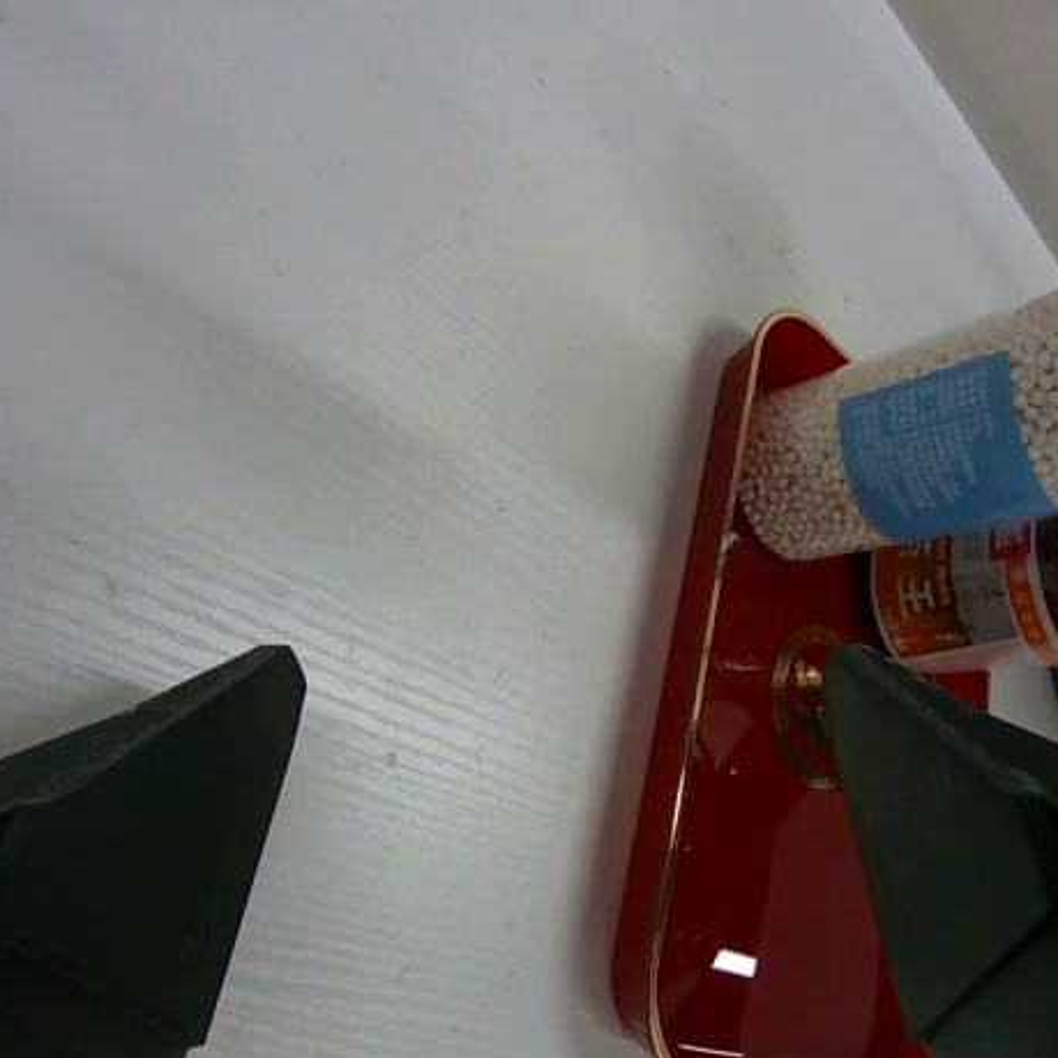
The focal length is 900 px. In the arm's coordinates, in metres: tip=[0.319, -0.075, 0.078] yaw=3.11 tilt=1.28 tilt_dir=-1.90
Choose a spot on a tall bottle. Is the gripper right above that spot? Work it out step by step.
Tall bottle: pixel (1019, 427)
Spot straight below the gripper: (356, 702)
Error right in the picture: about 0.127 m
Error up in the picture: about 0.071 m
Picture right, in the arm's axes = (cos(yaw), sin(yaw)) = (cos(3.11), sin(3.11)) = (-1.000, 0.032)
Picture up, in the arm's axes = (-sin(yaw), cos(yaw)) = (-0.032, -1.000)
Move = error right * picture right + error up * picture up = 0.127 * (-1.000, 0.032) + 0.071 * (-0.032, -1.000) = (-0.129, -0.067) m
Goal = tip + move = (0.319, -0.075) + (-0.129, -0.067) = (0.190, -0.142) m
Distance to move = sqrt((-0.129)^2 + (-0.067)^2) = 0.145 m
Lined up (within 0.02 m)? 0.145 >= 0.02, so no
